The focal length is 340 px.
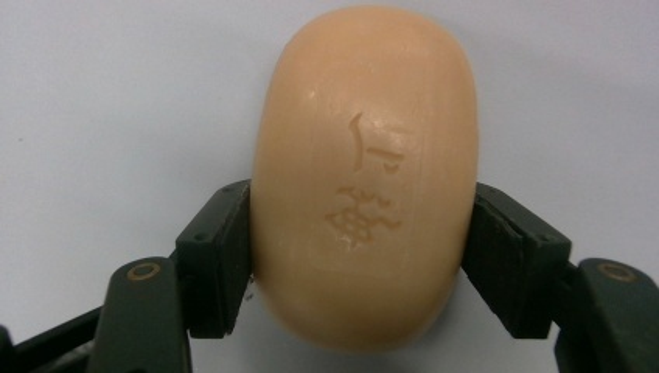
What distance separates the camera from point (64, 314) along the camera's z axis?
10.5cm

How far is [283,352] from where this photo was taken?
0.352 ft

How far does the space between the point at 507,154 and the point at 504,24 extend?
0.127ft

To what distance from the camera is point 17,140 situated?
0.10 meters

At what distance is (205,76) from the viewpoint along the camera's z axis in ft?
0.33

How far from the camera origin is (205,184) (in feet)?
0.34

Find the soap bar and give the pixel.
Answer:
(362, 170)

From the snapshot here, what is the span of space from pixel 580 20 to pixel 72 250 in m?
0.17

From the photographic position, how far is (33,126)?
10.3cm

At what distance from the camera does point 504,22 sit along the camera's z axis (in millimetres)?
99

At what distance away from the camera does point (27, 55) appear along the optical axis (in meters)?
0.10

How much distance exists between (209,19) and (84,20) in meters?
0.04

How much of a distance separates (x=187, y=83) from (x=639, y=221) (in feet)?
0.47

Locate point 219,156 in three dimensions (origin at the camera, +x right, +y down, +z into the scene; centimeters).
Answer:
(-3.3, -0.9, 10.2)

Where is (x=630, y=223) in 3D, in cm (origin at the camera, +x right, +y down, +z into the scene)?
(9.0, 1.1, 10.0)
